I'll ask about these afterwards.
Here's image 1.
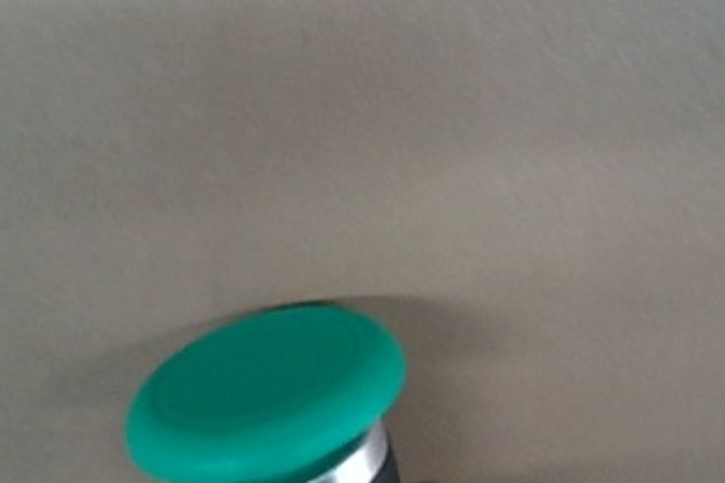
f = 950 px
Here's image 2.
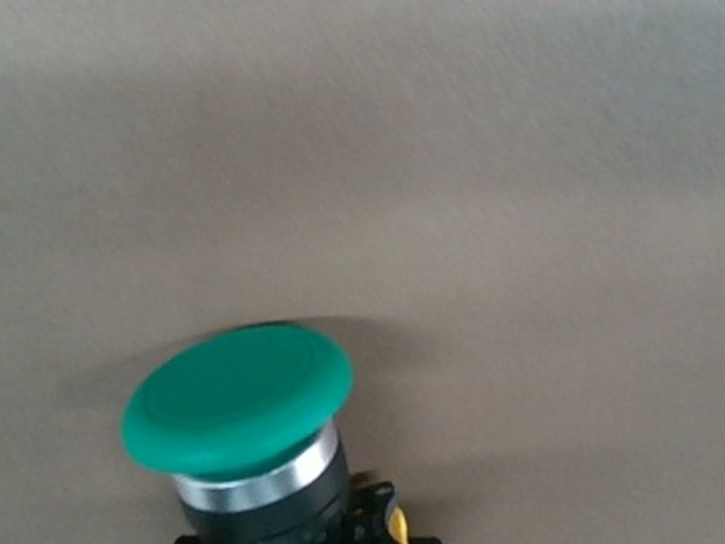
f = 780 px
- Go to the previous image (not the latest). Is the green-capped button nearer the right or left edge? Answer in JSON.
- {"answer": "left"}
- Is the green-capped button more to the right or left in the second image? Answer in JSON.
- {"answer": "left"}
